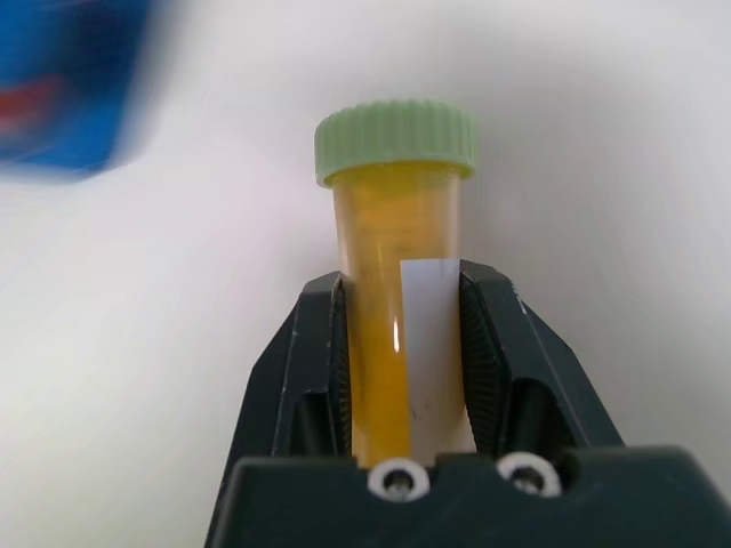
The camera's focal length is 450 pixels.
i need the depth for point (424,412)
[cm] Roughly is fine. 8 cm
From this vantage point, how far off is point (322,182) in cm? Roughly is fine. 9 cm
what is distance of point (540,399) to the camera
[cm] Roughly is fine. 6 cm
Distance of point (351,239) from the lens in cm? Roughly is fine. 9 cm
